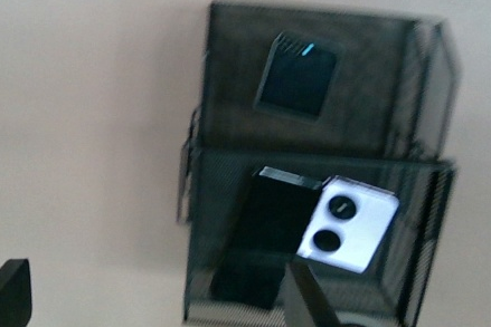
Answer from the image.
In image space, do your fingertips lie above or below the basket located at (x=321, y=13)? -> below
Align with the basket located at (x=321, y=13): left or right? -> right
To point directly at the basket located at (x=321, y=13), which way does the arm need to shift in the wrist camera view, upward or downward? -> up
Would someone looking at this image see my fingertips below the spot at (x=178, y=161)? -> yes
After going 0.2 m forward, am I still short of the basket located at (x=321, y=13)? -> yes
